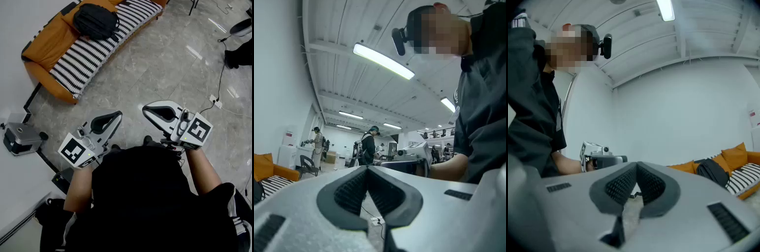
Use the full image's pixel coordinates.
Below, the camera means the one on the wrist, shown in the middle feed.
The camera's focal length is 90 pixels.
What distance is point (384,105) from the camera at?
136.0 inches
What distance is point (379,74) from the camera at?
77.1 inches
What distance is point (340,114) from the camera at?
165.0 inches
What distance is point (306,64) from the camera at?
53.6 inches
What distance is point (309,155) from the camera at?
84.7 inches
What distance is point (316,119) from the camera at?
149.1 inches
